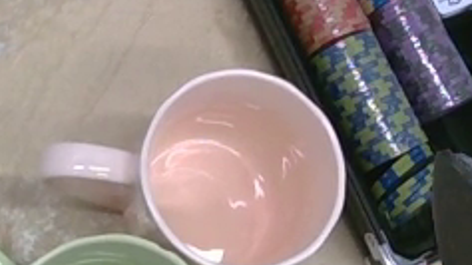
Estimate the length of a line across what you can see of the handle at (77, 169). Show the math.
Physical span ≈ 3.8 cm
Edges: (43, 161), (134, 184)
Apparent span = √((134 − 43)² + (184 − 161)²) = 94 px
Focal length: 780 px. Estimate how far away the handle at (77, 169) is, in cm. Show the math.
Depth = focal length × physical span / apparent span = 780 × 3.8 / 94 = 31.5 cm
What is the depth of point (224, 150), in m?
0.403
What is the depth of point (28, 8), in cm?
41.5
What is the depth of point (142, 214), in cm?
31.6
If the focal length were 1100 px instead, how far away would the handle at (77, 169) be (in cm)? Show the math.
Depth = focal length × physical span / apparent span = 1100 × 3.8 / 94 = 44.5 cm
